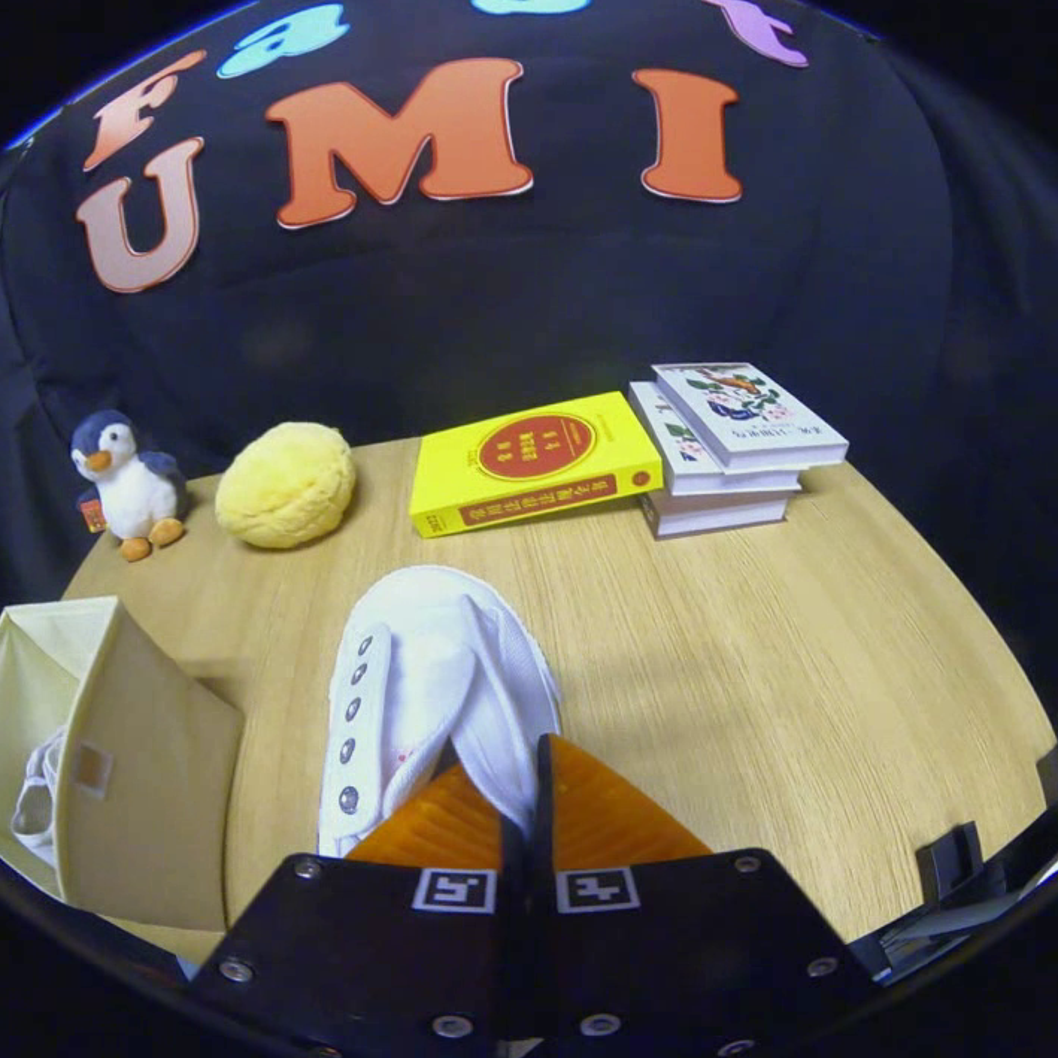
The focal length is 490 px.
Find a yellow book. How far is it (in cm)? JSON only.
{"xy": [533, 464], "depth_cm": 48.5}
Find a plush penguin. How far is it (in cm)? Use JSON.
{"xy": [126, 485], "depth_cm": 48.8}
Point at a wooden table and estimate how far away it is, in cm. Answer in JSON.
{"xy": [794, 687], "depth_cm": 31.2}
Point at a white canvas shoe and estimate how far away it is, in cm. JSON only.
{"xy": [430, 687], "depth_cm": 13.3}
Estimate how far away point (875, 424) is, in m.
0.703
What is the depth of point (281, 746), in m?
0.320
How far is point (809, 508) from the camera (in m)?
0.469
